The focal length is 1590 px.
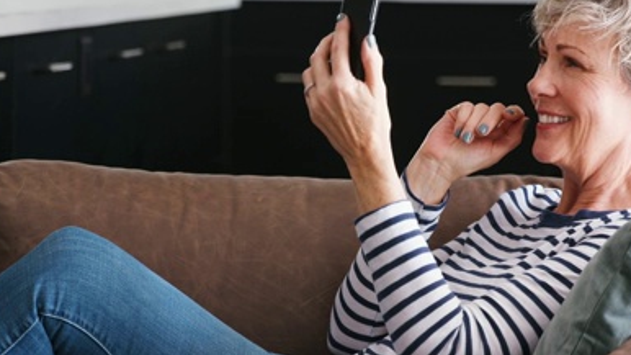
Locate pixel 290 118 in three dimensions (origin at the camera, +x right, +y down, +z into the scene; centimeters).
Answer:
(-9, -20, 549)

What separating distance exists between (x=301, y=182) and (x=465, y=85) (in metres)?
2.85

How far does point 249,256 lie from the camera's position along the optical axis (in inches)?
95.1

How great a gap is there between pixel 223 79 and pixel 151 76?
2.60 feet

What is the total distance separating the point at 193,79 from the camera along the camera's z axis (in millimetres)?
5202

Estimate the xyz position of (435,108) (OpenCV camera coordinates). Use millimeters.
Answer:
(402, -230, 5322)

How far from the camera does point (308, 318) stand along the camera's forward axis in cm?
238

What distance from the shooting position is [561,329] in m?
1.73

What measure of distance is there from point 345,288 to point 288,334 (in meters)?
0.20

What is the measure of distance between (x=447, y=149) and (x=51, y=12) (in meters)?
1.84

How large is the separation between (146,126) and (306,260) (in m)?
2.39

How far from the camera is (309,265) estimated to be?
2.39 m

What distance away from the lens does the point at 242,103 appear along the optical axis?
5.53 m

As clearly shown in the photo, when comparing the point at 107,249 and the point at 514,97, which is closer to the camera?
the point at 107,249

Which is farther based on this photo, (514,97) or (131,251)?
(514,97)

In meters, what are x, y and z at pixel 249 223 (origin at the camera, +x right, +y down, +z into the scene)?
(-0.10, 0.07, 2.44)

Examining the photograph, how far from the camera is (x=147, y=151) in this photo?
4729mm

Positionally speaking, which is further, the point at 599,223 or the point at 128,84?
the point at 128,84

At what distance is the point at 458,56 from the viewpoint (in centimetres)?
528

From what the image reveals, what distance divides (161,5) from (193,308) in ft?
8.70

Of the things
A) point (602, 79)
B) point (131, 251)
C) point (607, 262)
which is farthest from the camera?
point (131, 251)

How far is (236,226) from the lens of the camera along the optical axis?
2.44m

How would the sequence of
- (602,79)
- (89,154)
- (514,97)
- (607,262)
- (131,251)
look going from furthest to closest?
(514,97), (89,154), (131,251), (602,79), (607,262)
